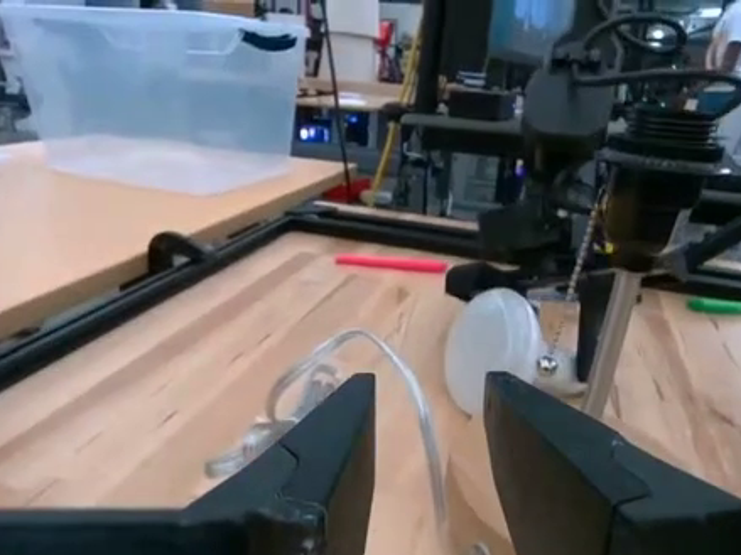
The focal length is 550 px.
1. Depth reading at the metal post at (627,279)? (in mm)
About 266mm from the camera.
2. With respect to the gripper, is the metal post at (627,279) located on the left or on the right?
The metal post at (627,279)? right.
